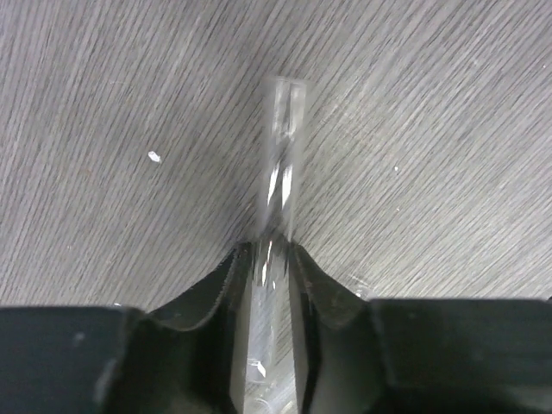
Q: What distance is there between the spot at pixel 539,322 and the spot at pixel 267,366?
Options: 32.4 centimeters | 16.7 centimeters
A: 16.7 centimeters
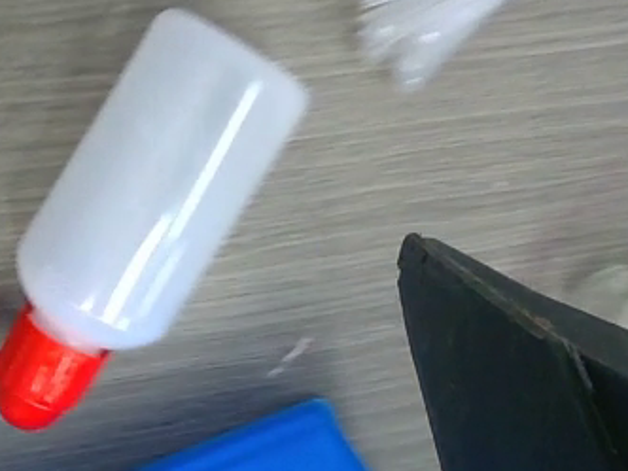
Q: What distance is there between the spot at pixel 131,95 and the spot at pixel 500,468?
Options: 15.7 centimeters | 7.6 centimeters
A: 15.7 centimeters
